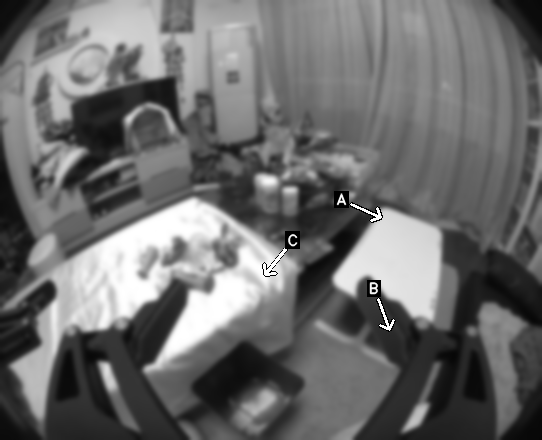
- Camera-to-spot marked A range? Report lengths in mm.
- About 850 mm.
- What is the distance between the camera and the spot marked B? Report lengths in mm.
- About 71 mm.
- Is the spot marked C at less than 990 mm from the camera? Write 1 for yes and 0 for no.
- 1
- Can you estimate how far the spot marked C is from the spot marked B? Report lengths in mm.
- About 380 mm.
